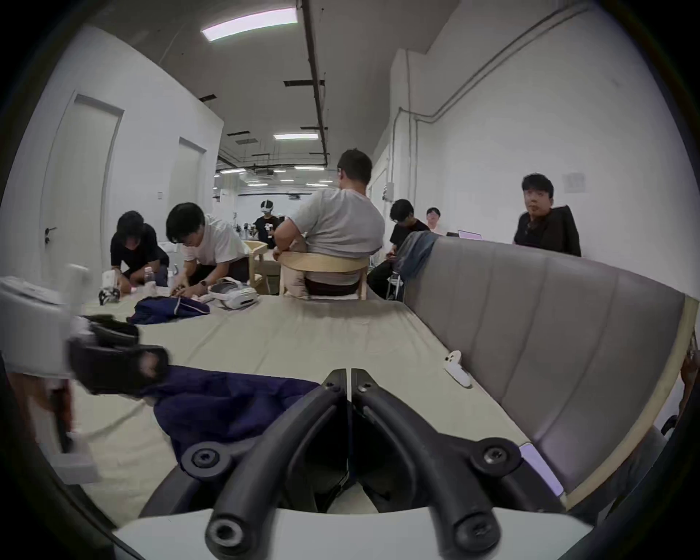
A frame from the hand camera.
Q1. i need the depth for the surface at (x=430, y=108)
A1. 302 cm

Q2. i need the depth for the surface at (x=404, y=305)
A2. 107 cm

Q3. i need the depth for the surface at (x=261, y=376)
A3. 43 cm

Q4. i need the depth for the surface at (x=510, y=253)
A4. 40 cm

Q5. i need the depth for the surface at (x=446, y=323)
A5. 66 cm

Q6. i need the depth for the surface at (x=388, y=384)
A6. 48 cm

